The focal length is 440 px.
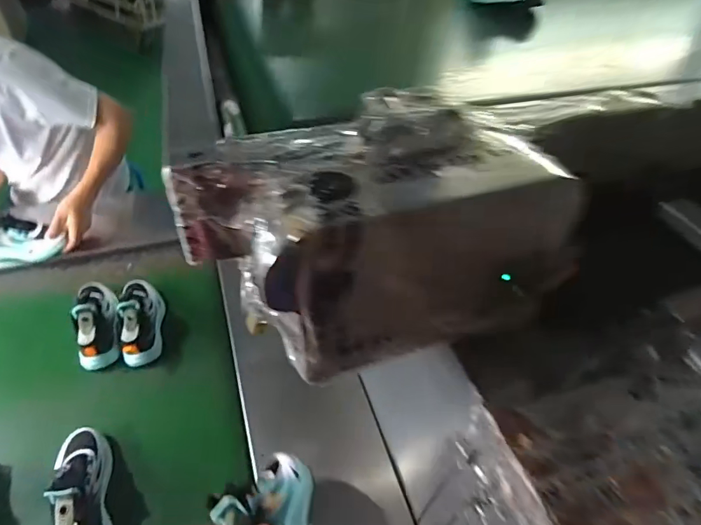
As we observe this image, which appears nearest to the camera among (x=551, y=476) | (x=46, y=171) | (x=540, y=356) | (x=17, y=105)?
(x=551, y=476)

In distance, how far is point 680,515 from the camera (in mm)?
387

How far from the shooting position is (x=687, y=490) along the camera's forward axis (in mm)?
404

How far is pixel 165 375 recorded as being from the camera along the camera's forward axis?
0.924 metres

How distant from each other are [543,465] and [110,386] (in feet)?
2.753

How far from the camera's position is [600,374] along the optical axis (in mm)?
492

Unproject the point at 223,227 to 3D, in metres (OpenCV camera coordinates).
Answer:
(-0.105, -0.029, 0.361)

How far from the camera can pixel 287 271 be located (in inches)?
12.19

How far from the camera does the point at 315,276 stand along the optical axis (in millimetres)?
327

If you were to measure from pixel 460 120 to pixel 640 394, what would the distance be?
0.358 metres

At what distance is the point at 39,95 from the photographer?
41.11 inches

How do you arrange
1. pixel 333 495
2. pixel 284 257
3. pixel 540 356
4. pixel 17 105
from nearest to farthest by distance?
pixel 284 257
pixel 540 356
pixel 333 495
pixel 17 105

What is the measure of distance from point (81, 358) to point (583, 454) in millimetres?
927

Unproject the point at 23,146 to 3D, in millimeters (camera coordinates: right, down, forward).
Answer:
(-836, -297, 1120)

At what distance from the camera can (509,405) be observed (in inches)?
17.26

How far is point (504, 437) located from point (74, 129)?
1.279m

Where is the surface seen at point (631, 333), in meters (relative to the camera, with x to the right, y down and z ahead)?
(0.330, 0.083, 0.512)

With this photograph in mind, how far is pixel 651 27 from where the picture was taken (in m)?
1.213

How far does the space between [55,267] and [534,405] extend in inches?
45.55

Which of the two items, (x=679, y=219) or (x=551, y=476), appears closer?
(x=551, y=476)

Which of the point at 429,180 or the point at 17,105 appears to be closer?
the point at 429,180

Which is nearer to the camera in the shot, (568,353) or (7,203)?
(568,353)

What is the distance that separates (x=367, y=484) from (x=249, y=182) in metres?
0.629
